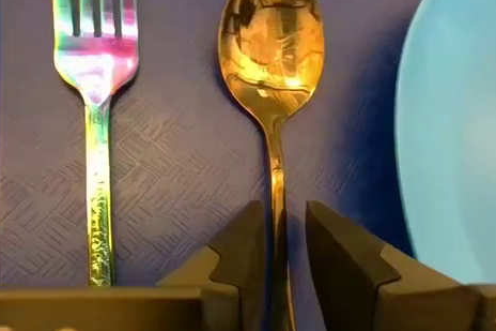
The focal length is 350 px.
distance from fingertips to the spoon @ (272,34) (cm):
6
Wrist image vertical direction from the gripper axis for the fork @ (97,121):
up
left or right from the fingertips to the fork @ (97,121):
left
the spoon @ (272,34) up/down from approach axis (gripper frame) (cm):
up 5
